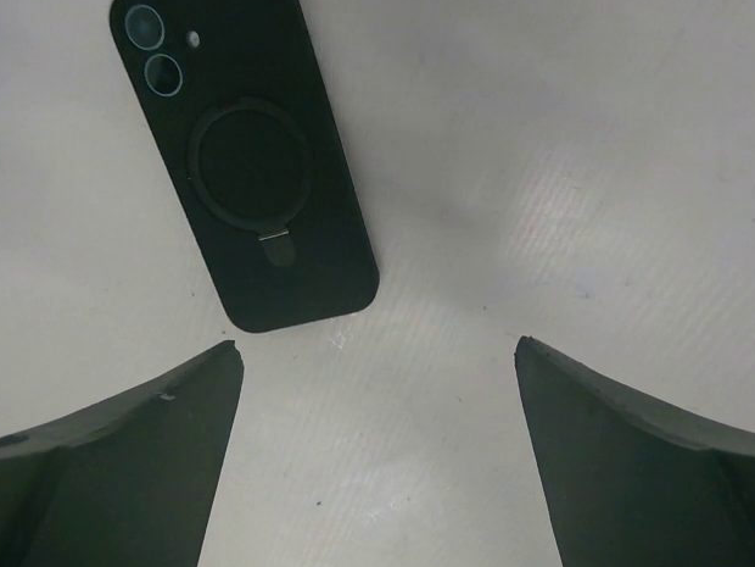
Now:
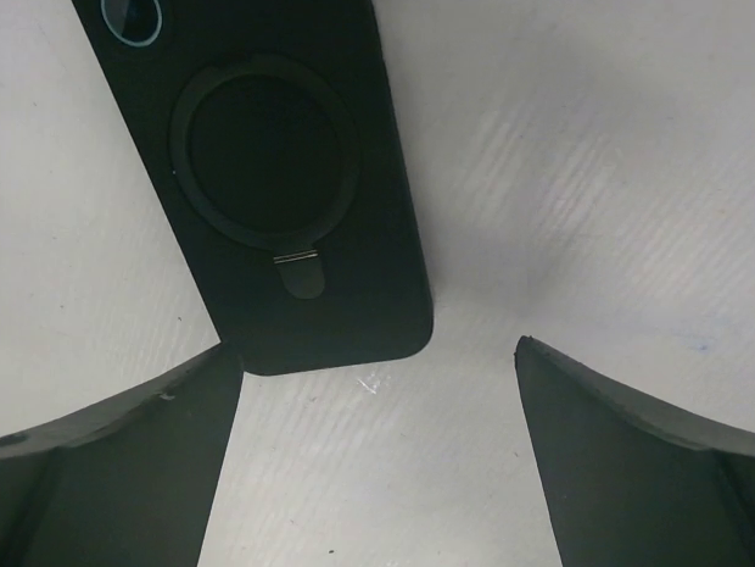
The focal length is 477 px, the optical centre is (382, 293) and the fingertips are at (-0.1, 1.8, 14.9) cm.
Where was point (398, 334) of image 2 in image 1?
[352, 291]
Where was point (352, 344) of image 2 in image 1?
[319, 302]
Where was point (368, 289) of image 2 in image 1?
[327, 256]
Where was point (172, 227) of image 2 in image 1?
[188, 219]
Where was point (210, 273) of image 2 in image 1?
[214, 252]
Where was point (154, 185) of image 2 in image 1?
[175, 188]
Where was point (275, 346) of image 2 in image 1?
[262, 307]
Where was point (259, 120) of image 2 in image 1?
[246, 139]
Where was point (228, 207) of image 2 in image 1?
[226, 202]
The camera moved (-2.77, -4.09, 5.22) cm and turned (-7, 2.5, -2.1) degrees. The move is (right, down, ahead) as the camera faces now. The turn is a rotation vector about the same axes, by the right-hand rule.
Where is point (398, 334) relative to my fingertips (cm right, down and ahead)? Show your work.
Match in image 1: (352, 291)
Lens distortion: small
With the camera's turn undone = (352, 291) rotated by (7, -2.5, 2.1) degrees = (332, 231)
Disparity in y = 231 - 334 = -103 px
Pixels from centre = 231 - 293 = -62 px
Depth = (focal length * move down - pixels from centre * move ahead) / disparity = (477 * (-4.09) - (-62) * 5.22) / (-103) = (-1950.93 - (-323.64)) / (-103) = -1627.29 / (-103) = 15.8 cm
Right of the camera = (x - centre x) * depth / focal length = (398 - 382) * 15.8 / 477 = 0.5 cm
Down from the camera = (y - centre y) * depth / focal length = (334 - 293) * 15.8 / 477 = 1.4 cm
Offset = (right, down, depth) - fingertips = (0.5, 1.4, 15.8) - (-0.1, 1.8, 14.9) = (0.6, -0.4, 0.9) cm
If I closed now, would that point be between the fingertips? maybe
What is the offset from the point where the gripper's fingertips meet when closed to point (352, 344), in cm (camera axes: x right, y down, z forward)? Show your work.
Match in image 1: (319, 302)
Lens distortion: small
With the camera's turn undone = (319, 302) rotated by (7, -2.5, 2.1) degrees = (298, 241)
Disparity in y = 241 - 344 = -103 px
Pixels from centre = 241 - 293 = -52 px
Depth = (focal length * move down - pixels from centre * move ahead) / disparity = (477 * (-4.09) - (-52) * 5.22) / (-103) = (-1950.93 - (-271.44)) / (-103) = -1679.49 / (-103) = 16.3 cm
Right of the camera = (x - centre x) * depth / focal length = (352 - 382) * 16.3 / 477 = -1.0 cm
Down from the camera = (y - centre y) * depth / focal length = (344 - 293) * 16.3 / 477 = 1.7 cm
Offset = (right, down, depth) - fingertips = (-1.0, 1.7, 16.3) - (-0.1, 1.8, 14.9) = (-0.9, -0.1, 1.4) cm
If I closed now, would that point be between the fingertips? maybe
